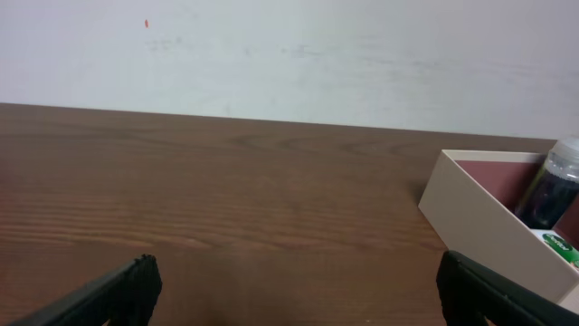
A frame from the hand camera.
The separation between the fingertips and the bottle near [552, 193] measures 40.4 centimetres.
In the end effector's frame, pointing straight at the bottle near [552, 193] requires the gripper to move down.
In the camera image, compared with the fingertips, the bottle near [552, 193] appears higher.
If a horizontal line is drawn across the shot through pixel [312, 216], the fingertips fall below it.
